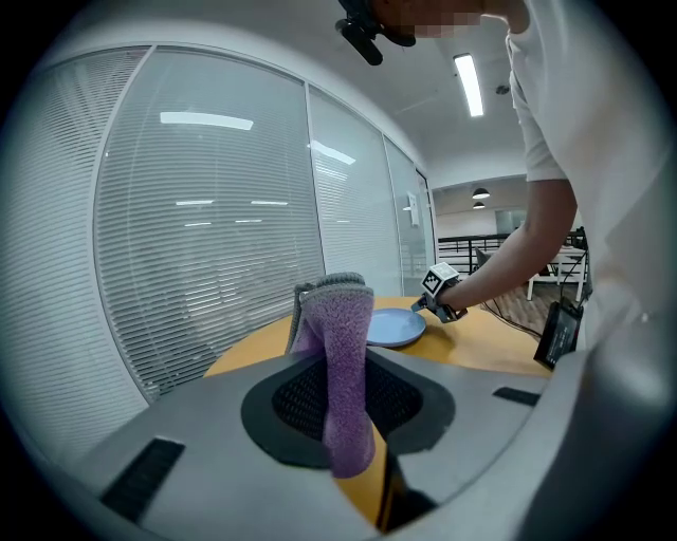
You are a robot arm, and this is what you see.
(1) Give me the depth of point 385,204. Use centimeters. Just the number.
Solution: 154.8
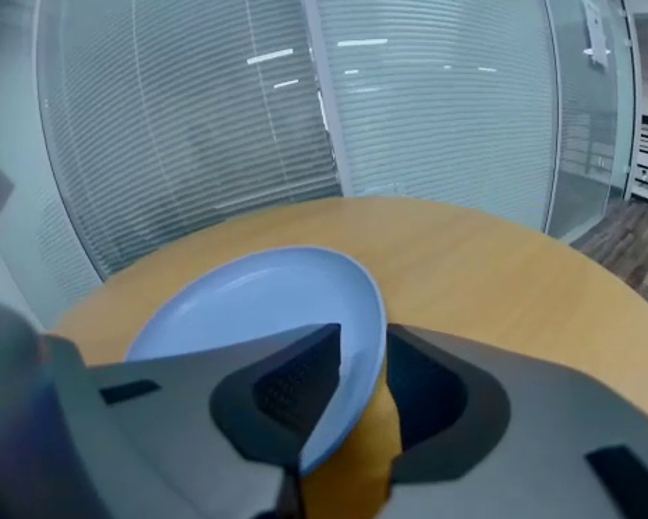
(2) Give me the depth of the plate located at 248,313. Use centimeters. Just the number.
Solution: 20.6
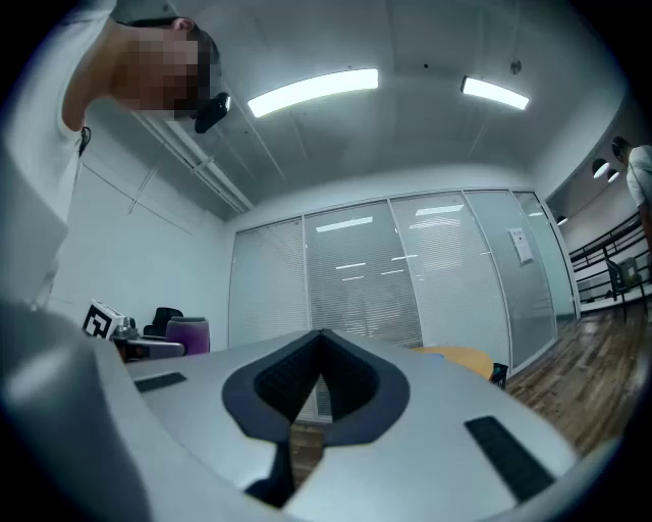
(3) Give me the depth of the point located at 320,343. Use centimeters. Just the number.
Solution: 10.1
